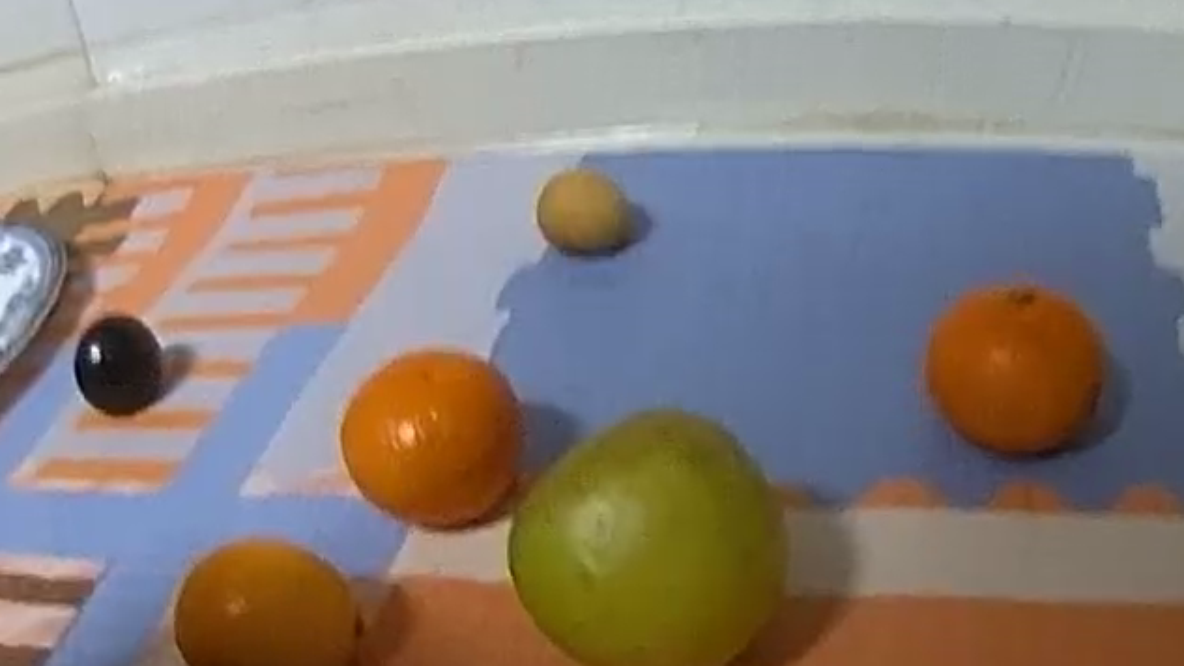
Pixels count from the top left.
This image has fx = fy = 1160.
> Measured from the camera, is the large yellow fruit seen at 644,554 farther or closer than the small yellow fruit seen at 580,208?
closer
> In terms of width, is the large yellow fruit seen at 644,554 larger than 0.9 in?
yes
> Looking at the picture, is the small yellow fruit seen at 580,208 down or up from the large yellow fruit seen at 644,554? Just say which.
up
